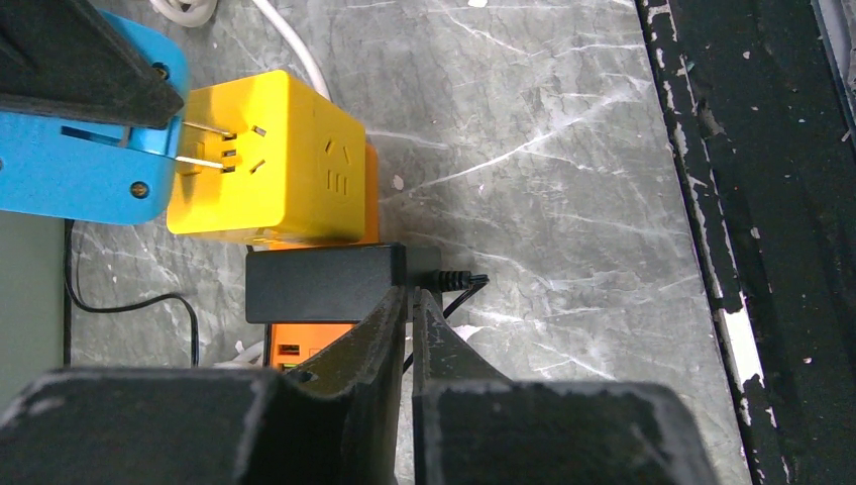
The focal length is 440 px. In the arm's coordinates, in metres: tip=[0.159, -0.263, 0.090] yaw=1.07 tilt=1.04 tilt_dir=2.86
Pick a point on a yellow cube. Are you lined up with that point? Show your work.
Yellow cube: pixel (284, 196)
Going straight down, the gripper lands at: (467, 296)
Error right in the picture ~ -0.043 m
Error up in the picture ~ 0.035 m
Picture right, in the arm's axes = (cos(yaw), sin(yaw)) = (cos(1.07), sin(1.07)) = (0.480, 0.877)
Picture up, in the arm's axes = (-sin(yaw), cos(yaw)) = (-0.877, 0.480)
Move = error right * picture right + error up * picture up = -0.043 * (0.480, 0.877) + 0.035 * (-0.877, 0.480) = (-0.051, -0.021) m
Goal = tip + move = (0.159, -0.263) + (-0.051, -0.021) = (0.108, -0.284) m
Distance to move = sqrt((-0.051)**2 + (-0.021)**2) = 0.055 m
Lined up (within 0.02 m)? 0.055 >= 0.02, so no
